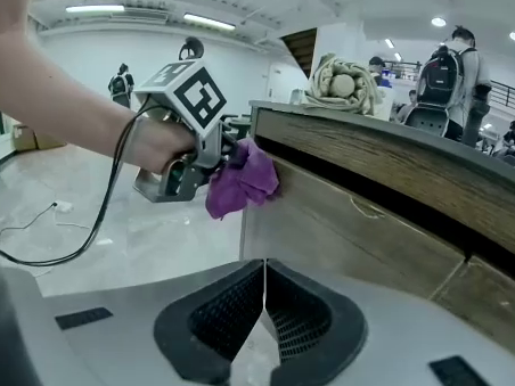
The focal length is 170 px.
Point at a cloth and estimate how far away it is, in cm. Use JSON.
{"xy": [244, 180], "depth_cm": 27.9}
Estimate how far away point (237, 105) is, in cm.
496.9
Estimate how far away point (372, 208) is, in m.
0.180
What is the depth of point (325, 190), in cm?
22.9
